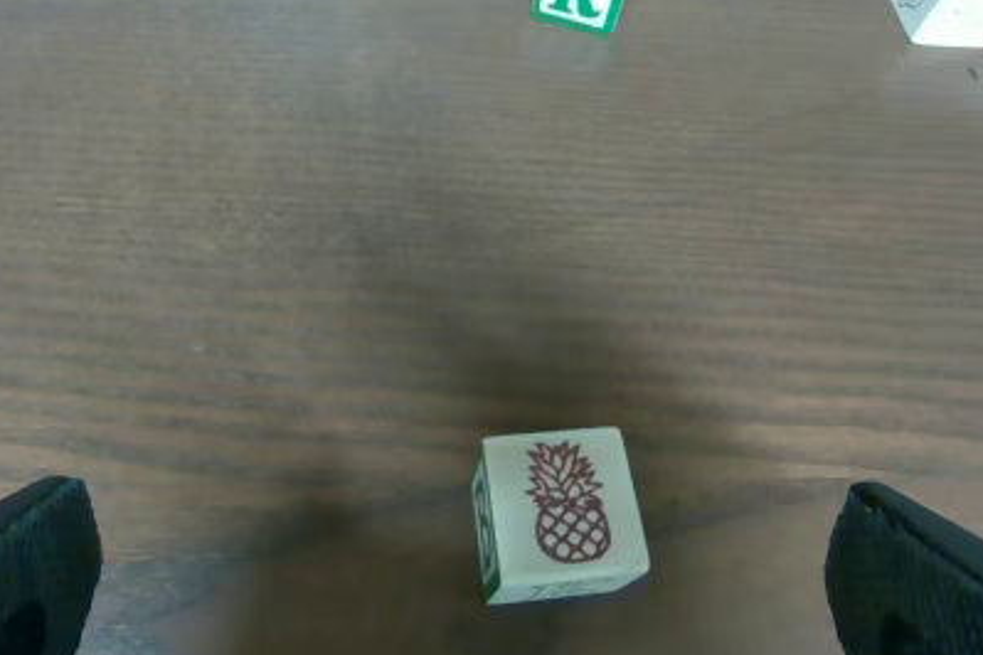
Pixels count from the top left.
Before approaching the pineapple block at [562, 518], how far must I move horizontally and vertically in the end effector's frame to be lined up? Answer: right 2.2 centimetres, down 4.7 centimetres
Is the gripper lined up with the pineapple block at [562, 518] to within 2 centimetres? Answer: no
